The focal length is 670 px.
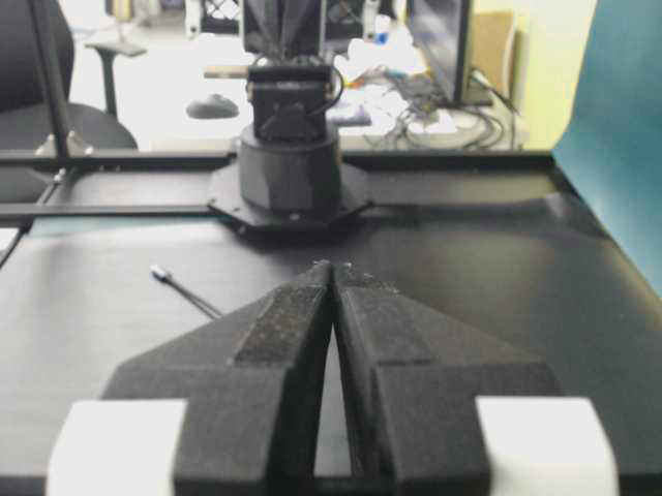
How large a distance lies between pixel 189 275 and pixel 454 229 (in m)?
0.307

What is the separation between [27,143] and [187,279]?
1.070 metres

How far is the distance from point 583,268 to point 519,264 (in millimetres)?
67

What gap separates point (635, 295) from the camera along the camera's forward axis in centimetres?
66.7

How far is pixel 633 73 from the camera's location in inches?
28.21

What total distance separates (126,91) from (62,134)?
3.785 feet

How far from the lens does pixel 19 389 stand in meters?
0.545

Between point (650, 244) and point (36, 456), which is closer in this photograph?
point (36, 456)

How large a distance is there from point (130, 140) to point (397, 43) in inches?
28.08

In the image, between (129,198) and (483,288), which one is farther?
(129,198)

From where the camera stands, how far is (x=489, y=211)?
821mm

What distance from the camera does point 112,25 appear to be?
2689 millimetres

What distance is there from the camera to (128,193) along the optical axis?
0.853 metres

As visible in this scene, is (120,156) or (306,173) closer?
(306,173)

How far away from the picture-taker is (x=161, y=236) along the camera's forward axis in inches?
29.90

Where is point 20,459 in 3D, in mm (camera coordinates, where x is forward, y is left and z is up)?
(484, 221, -146)

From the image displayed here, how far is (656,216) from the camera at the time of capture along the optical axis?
2.226ft

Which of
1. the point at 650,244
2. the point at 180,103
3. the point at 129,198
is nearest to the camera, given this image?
the point at 650,244

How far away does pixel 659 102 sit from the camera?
671 mm

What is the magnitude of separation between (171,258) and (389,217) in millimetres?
261

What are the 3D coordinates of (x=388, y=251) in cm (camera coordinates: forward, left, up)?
(73.5, -6.7, 0.7)

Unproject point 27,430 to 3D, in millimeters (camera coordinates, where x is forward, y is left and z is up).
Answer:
(509, 227, -131)

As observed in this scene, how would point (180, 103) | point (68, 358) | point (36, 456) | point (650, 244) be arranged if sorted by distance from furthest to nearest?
point (180, 103), point (650, 244), point (68, 358), point (36, 456)
